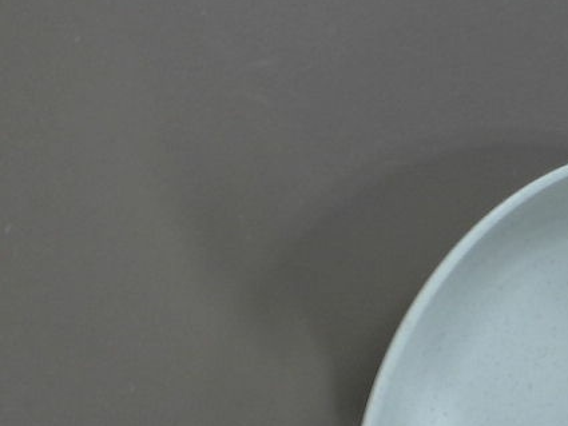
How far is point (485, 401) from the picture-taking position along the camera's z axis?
7.29 inches

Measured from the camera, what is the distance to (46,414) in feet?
0.55

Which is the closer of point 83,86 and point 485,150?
point 83,86

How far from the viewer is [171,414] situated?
0.17m

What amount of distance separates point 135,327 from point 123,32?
81 mm

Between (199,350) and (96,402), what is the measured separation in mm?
30

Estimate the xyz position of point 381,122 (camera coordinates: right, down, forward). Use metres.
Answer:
(0.030, -0.028, 0.189)

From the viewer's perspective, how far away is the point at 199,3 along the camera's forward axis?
0.18 m

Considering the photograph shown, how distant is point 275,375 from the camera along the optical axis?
0.18m

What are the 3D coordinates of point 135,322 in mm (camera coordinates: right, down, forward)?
(-40, 30, 172)

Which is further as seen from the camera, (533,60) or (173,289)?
(533,60)

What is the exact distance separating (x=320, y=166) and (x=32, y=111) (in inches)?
3.16

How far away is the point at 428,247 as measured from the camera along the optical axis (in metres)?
0.19

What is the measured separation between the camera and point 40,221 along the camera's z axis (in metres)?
0.17

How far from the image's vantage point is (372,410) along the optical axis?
0.17 m

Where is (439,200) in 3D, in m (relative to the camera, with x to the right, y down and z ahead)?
(0.048, -0.004, 0.192)

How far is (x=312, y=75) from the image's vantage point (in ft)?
0.60

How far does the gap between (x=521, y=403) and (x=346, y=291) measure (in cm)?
6.4

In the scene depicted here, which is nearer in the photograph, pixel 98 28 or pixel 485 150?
pixel 98 28

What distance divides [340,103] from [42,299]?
3.92 inches

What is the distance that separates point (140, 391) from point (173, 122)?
0.245 feet
